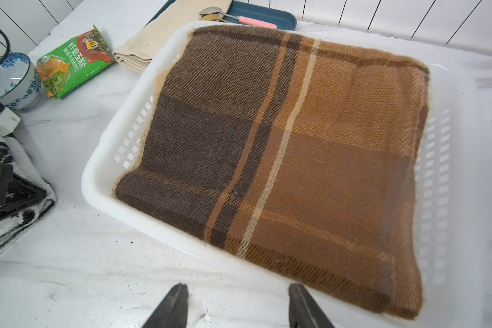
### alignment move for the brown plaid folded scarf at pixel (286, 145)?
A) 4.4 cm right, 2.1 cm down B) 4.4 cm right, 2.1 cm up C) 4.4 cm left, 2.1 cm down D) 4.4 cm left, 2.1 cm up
B

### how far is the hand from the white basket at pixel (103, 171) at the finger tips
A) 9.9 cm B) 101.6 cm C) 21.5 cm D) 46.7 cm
C

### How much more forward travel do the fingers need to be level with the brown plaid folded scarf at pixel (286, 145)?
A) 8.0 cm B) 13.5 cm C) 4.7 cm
B

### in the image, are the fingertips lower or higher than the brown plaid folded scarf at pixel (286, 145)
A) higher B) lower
B

